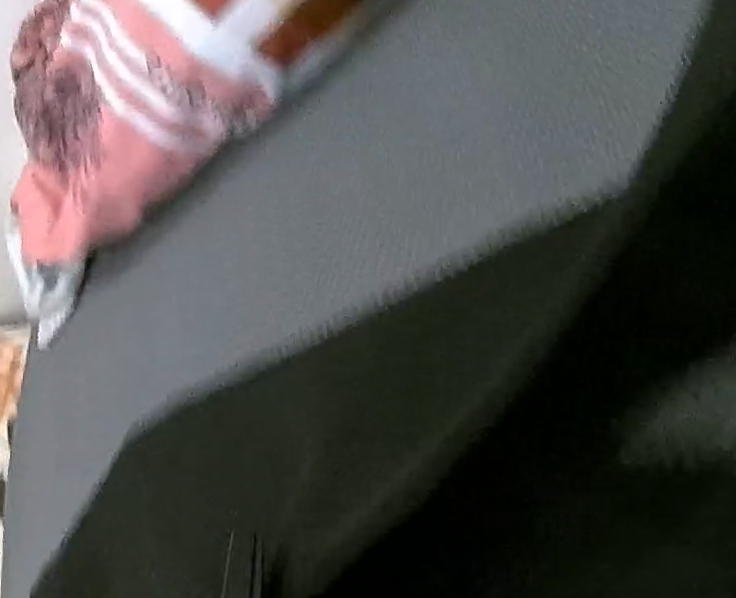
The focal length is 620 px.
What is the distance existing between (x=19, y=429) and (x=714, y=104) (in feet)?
2.466

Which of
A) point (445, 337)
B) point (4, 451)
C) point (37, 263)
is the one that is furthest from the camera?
point (4, 451)

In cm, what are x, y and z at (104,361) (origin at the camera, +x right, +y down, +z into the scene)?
(-22.1, 4.9, 48.1)

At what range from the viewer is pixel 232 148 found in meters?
0.410

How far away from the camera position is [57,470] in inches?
19.75

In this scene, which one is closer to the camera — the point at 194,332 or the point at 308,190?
the point at 308,190

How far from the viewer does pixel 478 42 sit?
0.863 ft

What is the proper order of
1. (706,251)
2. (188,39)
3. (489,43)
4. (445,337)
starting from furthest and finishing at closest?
(188,39) → (489,43) → (445,337) → (706,251)

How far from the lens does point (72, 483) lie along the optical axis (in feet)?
1.527

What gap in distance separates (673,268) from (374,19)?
25.2cm

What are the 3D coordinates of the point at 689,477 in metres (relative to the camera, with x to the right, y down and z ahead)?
(0.072, 0.036, 0.118)

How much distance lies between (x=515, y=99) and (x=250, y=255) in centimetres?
18.1

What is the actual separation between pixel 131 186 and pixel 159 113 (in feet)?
0.265

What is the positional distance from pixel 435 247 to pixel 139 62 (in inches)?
8.85

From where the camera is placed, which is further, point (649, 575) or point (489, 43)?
point (489, 43)

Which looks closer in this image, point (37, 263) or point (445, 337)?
point (445, 337)

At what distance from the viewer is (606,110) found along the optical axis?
0.670 ft

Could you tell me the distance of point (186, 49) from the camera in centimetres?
32.2

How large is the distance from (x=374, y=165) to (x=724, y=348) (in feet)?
0.654

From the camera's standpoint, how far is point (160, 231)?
0.469 m

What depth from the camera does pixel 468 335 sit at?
0.160m

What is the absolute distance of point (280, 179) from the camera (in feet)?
1.152

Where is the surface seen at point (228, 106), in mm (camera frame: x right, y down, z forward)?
(-81, -121, 359)
